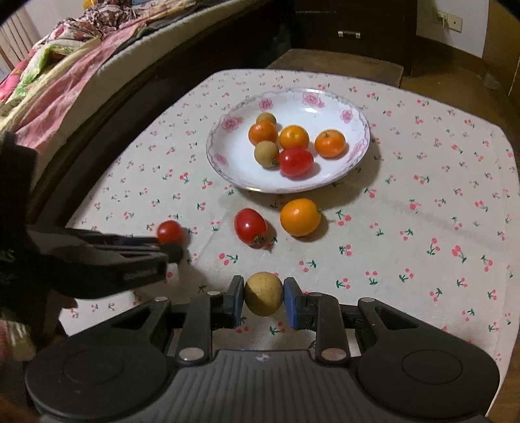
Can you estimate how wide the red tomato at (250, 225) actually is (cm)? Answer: 3.4 cm
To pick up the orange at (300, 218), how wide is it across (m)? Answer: 0.034 m
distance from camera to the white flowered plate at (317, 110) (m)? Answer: 0.290 m
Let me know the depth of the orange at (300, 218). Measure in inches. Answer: 8.0 in
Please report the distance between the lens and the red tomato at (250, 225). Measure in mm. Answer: 213 mm
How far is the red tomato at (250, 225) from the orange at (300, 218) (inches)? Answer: 1.8 in
